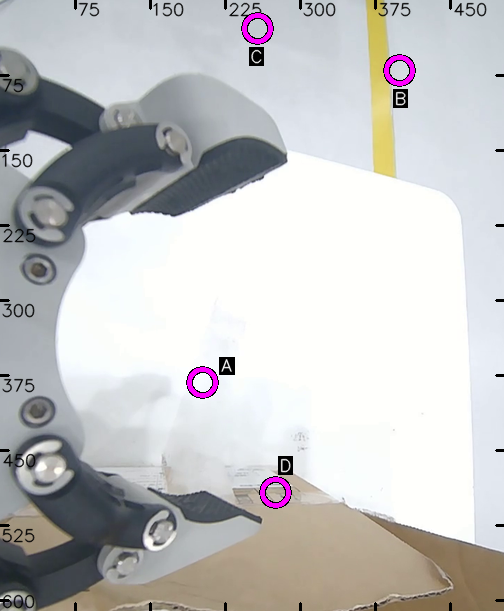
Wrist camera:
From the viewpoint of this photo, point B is 1.5 m away.
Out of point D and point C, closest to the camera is point D.
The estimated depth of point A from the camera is 0.4 m.
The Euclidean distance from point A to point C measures 1.5 m.
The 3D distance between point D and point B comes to 1.8 m.
